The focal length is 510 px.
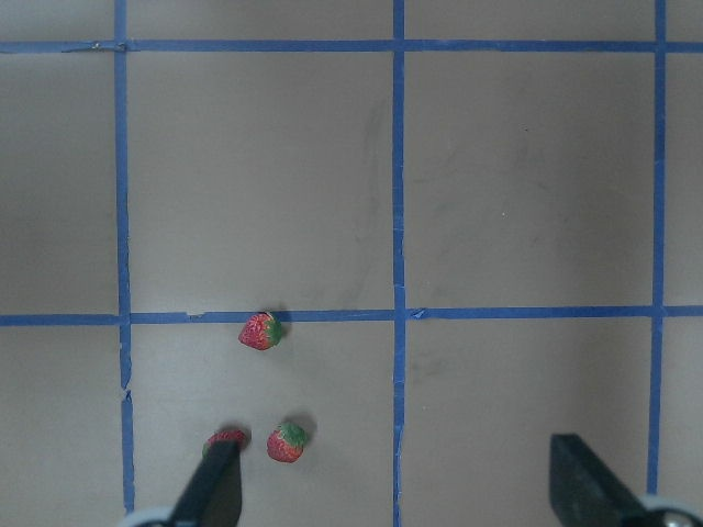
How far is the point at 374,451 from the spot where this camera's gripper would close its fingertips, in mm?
325

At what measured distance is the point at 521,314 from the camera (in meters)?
0.46

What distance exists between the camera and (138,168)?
44.5 cm

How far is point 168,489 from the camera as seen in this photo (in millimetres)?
459

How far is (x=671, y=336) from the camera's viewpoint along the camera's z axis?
469mm

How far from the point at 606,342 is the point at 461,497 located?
0.643ft

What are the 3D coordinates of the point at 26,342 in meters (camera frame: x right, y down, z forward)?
(-0.288, 0.068, 0.448)

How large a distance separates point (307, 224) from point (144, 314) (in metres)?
0.16

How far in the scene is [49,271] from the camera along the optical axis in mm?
446

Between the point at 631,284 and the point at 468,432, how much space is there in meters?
0.20

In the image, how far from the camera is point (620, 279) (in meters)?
0.47

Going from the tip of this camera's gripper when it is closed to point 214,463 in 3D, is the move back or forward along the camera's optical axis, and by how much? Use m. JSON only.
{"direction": "back", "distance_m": 0.031}

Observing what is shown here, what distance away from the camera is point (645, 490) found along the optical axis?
1.559 ft

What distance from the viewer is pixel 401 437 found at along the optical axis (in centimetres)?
46.5

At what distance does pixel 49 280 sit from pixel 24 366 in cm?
8.0

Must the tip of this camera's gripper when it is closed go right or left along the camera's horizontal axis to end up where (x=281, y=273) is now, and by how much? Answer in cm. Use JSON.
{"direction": "left", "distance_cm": 7.6}

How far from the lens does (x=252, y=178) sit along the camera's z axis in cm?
44.9

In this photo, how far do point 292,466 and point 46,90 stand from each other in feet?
1.30

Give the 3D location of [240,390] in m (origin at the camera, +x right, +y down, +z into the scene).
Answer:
(-0.102, 0.112, 0.458)

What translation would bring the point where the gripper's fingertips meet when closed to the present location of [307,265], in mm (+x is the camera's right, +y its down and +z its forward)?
(-53, -58, 294)

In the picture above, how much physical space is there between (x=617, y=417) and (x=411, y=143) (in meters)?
0.32

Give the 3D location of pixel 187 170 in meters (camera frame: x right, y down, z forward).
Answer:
(-0.145, -0.083, 0.446)
